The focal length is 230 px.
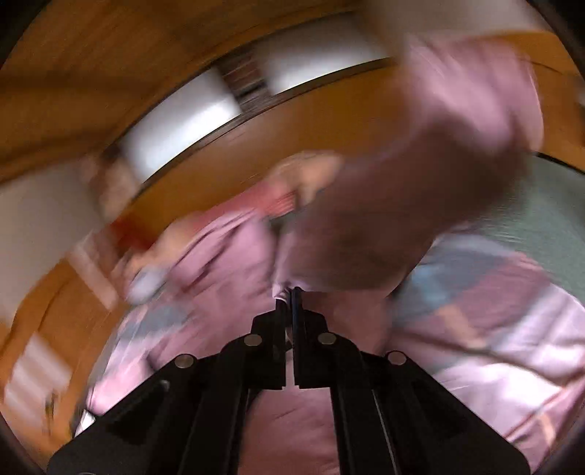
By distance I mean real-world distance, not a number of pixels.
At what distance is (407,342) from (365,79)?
137.3 cm

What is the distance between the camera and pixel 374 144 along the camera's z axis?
1.23 m

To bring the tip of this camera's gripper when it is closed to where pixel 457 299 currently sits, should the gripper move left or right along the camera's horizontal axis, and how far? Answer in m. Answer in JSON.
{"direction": "right", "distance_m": 0.274}

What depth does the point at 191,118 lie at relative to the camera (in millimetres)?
1150

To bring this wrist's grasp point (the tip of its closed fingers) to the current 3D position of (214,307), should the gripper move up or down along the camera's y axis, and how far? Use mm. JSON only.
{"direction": "down", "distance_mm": 141}

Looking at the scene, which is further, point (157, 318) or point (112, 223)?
point (112, 223)

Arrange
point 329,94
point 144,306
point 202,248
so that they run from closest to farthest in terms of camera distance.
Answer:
point 202,248 → point 144,306 → point 329,94

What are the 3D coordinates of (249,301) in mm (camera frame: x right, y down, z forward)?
(-96, 149, 515)

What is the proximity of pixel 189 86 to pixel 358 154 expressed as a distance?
3.727 feet

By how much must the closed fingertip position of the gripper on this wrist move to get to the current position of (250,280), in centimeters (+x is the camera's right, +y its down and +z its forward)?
(-10.0, 6.6, 42.0)

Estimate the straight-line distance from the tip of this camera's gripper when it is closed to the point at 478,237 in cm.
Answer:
45.8

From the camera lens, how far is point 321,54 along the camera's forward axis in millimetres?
1001

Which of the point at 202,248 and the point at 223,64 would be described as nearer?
the point at 202,248

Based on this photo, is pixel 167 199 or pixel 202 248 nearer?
pixel 202 248

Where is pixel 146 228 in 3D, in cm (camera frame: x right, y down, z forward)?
(-100.5, -7.3, 135.4)

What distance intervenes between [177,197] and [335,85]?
117.5 centimetres

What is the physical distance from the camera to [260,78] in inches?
43.93

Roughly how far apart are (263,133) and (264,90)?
0.31 meters

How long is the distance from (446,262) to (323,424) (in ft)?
1.17

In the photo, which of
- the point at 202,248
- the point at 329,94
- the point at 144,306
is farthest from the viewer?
the point at 329,94

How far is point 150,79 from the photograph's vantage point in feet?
2.80

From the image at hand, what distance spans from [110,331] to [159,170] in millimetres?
1030

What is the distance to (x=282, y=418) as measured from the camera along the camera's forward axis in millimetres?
235

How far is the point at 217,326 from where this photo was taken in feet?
1.60

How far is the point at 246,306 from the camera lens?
0.51 metres

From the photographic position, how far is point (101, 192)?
1156 millimetres

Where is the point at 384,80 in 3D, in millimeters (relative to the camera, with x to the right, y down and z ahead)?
(573, -965, 1043)
